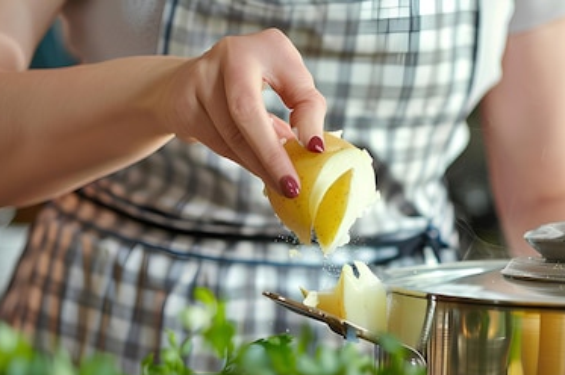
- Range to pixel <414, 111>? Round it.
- 162 centimetres
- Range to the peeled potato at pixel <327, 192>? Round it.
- 111 centimetres
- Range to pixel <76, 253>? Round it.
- 162 centimetres
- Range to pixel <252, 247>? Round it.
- 157 centimetres
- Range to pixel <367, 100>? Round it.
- 159 centimetres
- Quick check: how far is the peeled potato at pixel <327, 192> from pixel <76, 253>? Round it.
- 57 centimetres
